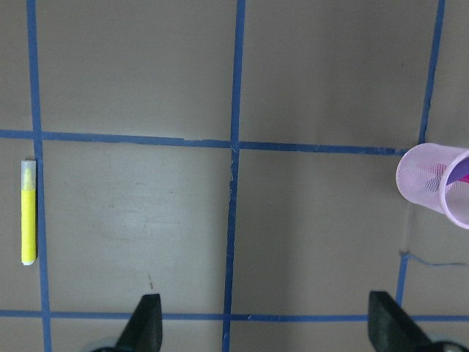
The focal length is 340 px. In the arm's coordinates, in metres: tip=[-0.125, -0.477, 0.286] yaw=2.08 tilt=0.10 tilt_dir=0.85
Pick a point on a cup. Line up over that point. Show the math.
Cup: pixel (431, 180)
Spot straight below the gripper: (238, 176)
Gap right in the picture ≈ 0.217 m
Gap up in the picture ≈ 0.006 m
Picture right, in the arm's axes = (cos(yaw), sin(yaw)) = (cos(2.08), sin(2.08)) = (-0.487, 0.873)
Picture up, in the arm's axes = (-sin(yaw), cos(yaw)) = (-0.873, -0.487)
Move = gap right × picture right + gap up × picture up = 0.217 × (-0.487, 0.873) + 0.006 × (-0.873, -0.487) = (-0.111, 0.187) m
Goal = tip + move = (-0.125, -0.477) + (-0.111, 0.187) = (-0.236, -0.290) m
Distance to move = √((-0.111)² + 0.187²) = 0.217 m
Already lined up (within 0.02 m)? 0.217 ≥ 0.02, so no
